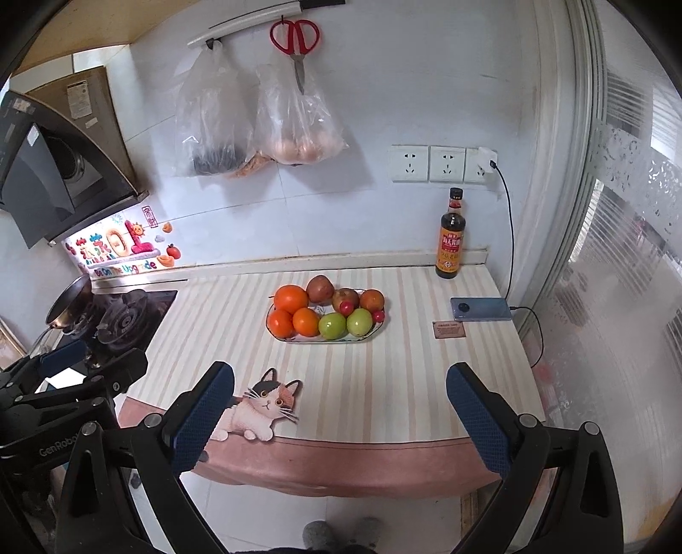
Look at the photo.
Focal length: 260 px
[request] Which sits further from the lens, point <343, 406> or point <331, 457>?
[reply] point <343, 406>
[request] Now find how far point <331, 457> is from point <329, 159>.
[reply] 60.9 cm
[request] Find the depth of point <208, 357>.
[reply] 57.6 cm
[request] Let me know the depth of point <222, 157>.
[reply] 45.0 cm
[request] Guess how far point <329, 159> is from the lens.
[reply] 55.0 cm
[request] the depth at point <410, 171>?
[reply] 55.1 cm
